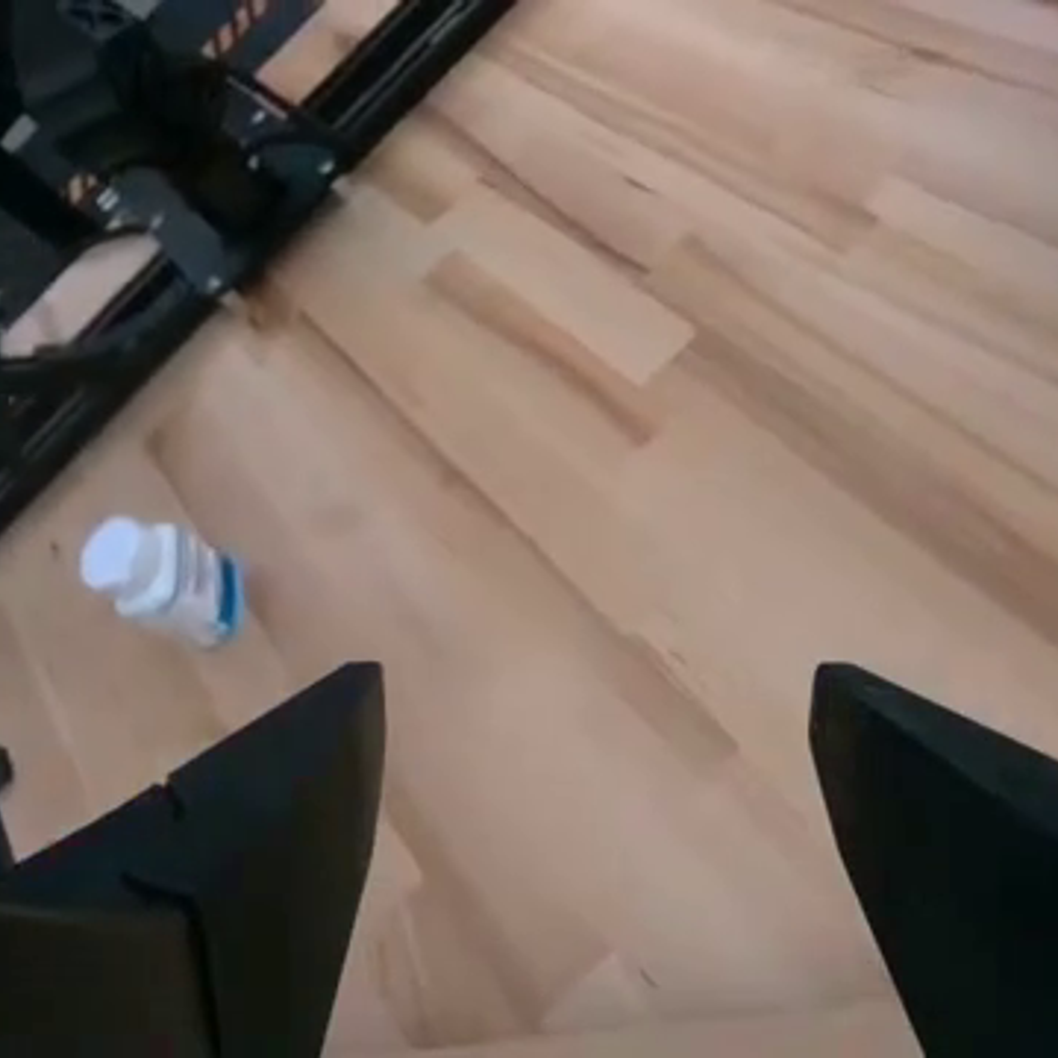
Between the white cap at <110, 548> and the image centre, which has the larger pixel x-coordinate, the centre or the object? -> the centre
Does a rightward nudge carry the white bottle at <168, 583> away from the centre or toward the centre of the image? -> toward the centre
